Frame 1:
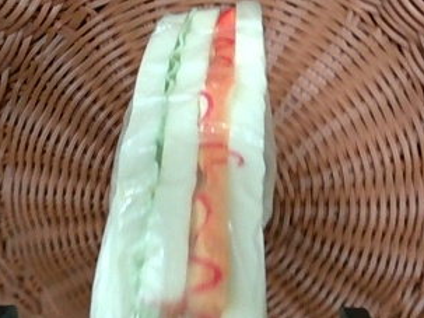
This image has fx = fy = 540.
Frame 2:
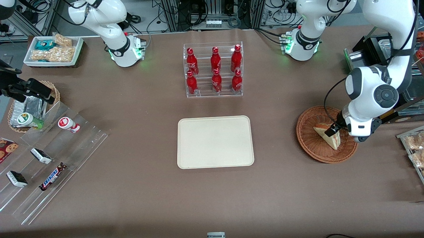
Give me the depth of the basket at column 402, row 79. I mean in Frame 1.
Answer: around 0.246 metres
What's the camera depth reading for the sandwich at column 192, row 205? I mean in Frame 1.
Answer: around 0.168 metres
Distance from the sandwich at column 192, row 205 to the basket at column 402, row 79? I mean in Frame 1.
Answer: around 0.131 metres
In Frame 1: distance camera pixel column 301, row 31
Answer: around 0.245 metres
